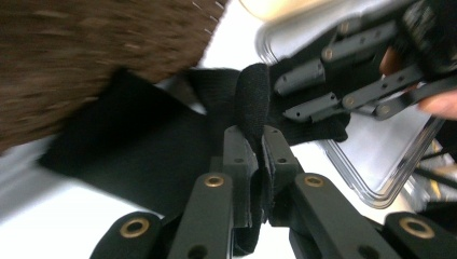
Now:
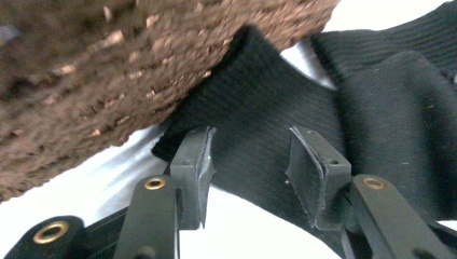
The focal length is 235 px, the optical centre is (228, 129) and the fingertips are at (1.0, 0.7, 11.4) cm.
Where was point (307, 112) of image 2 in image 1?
[179, 131]
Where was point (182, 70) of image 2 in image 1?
[64, 97]
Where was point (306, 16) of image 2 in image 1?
[177, 57]
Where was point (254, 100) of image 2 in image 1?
[134, 122]
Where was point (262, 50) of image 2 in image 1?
[137, 83]
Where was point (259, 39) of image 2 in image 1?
[132, 76]
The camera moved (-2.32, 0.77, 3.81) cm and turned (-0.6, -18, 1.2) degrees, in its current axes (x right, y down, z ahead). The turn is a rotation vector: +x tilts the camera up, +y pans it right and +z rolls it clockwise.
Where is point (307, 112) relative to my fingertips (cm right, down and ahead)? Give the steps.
Match in image 1: (179, 131)
Lens distortion: small
With the camera's turn undone = (179, 131) rotated by (0.6, 18, -1.2) degrees = (254, 129)
Parallax in x = 254 - 307 = -53 px
Pixels from centre = 254 - 228 = 26 px
Depth = (focal length * move right - pixels from centre * move ahead) / parallax = (235 * (-2.32) - 26 * 3.81) / (-53) = (-545.2 - 99.06) / (-53) = -644.26 / (-53) = 12.2 cm
Right of the camera = (x - centre x) * depth / focal length = (307 - 228) * 12.2 / 235 = 4.1 cm
Down from the camera = (y - centre y) * depth / focal length = (112 - 129) * 12.2 / 235 = -0.9 cm
Offset = (right, down, depth) - fingertips = (4.1, -0.9, 12.2) - (1.0, 0.7, 11.4) = (3.1, -1.6, 0.8) cm
Between the fingers? maybe
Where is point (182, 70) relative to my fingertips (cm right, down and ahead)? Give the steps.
Match in image 1: (64, 97)
Lens distortion: small
With the camera's turn undone = (64, 97) rotated by (0.6, 18, -1.2) degrees = (156, 101)
Parallax in y = 101 - 70 = 31 px
Pixels from centre = 101 - 129 = -28 px
Depth = (focal length * move down - pixels from centre * move ahead) / parallax = (235 * 0.77 - (-28) * 3.81) / 31 = (180.95 - (-106.68)) / 31 = 287.63 / 31 = 9.3 cm
Right of the camera = (x - centre x) * depth / focal length = (182 - 228) * 9.3 / 235 = -1.8 cm
Down from the camera = (y - centre y) * depth / focal length = (70 - 129) * 9.3 / 235 = -2.3 cm
Offset = (right, down, depth) - fingertips = (-1.8, -2.3, 9.3) - (1.0, 0.7, 11.4) = (-2.8, -3.0, -2.1) cm
Between the fingers? no
